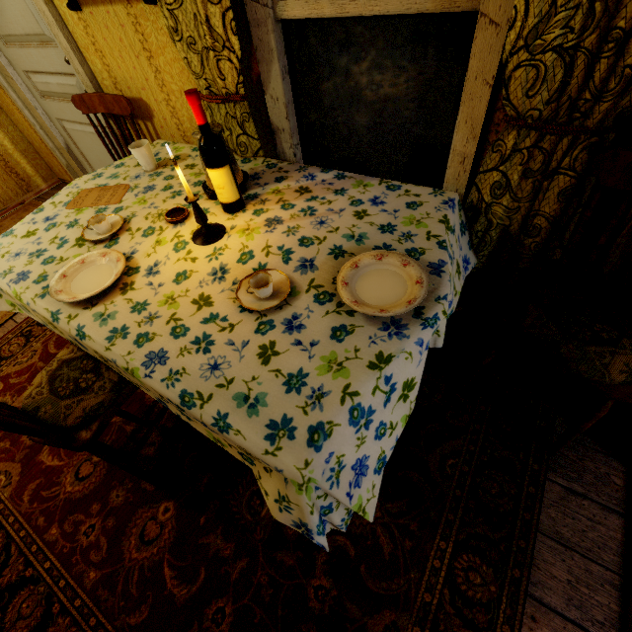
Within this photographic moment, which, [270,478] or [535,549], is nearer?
[270,478]

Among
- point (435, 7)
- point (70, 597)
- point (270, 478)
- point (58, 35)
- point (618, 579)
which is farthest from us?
point (58, 35)

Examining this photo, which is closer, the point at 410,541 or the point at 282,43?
the point at 410,541

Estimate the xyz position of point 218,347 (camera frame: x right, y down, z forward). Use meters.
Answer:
(-0.31, 0.10, 1.01)

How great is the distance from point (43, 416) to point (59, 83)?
9.28 ft

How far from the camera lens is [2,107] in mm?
3287

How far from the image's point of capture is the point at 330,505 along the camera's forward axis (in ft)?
2.93

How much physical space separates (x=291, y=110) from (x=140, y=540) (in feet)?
7.36

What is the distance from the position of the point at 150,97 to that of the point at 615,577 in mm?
3418

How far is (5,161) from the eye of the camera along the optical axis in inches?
136

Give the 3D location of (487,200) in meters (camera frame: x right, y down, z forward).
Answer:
(0.70, -0.47, 1.30)

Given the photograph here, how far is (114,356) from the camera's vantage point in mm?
1060

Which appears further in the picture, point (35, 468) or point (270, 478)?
point (35, 468)

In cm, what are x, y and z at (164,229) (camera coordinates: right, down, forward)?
(-70, -40, 146)

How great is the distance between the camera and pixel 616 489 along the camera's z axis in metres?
1.37

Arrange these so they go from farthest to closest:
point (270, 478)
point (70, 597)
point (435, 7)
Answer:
1. point (70, 597)
2. point (435, 7)
3. point (270, 478)

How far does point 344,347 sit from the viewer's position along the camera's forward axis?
0.95 meters

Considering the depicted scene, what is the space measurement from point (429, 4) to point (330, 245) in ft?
2.90

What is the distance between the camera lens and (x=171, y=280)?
48.5 inches

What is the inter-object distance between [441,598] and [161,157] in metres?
2.61

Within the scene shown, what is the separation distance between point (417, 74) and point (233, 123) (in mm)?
939

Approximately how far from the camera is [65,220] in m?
1.62

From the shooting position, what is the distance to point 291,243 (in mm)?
1279
